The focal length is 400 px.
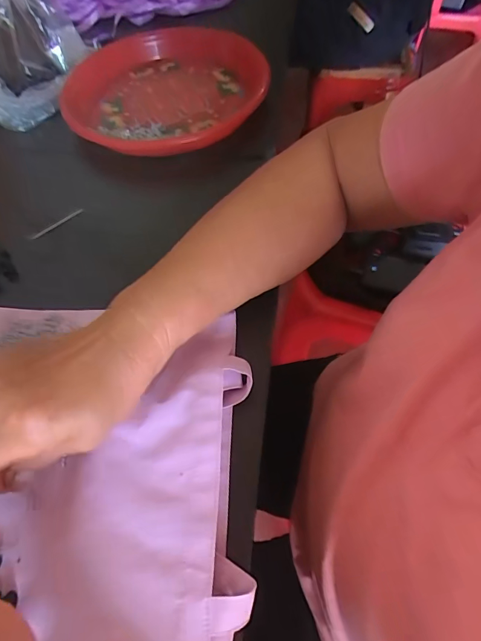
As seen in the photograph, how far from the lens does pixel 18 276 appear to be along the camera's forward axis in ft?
1.248

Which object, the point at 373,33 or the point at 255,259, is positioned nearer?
the point at 255,259

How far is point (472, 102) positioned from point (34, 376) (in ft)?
0.930

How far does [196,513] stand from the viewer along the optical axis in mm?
237

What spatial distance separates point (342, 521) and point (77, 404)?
0.612 feet

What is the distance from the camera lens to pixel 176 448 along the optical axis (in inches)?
10.09

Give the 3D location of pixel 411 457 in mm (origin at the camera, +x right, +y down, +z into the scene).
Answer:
(94, 75, 221)

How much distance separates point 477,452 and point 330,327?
50.5cm

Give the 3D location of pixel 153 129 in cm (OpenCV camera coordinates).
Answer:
(-9.5, -20.9, 44.0)

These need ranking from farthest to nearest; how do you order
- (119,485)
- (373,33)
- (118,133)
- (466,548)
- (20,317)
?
(373,33), (118,133), (20,317), (119,485), (466,548)

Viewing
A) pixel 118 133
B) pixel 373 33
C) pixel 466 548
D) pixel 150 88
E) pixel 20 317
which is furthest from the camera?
pixel 373 33

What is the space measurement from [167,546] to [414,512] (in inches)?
5.40

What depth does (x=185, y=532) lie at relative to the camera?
0.231 metres

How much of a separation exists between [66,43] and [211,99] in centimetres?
18.2

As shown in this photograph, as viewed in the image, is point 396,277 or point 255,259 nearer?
point 255,259

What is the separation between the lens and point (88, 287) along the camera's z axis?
0.411 m

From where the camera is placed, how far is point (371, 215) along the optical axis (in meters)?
0.315

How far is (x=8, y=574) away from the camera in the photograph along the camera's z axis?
24.3 cm

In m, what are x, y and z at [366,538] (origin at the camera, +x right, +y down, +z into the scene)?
(0.076, 0.132, 0.243)

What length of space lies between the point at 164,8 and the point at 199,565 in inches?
27.71

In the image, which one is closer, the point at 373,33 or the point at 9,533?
the point at 9,533

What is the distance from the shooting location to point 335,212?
31.2 cm

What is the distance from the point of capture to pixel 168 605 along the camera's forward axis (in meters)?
0.213
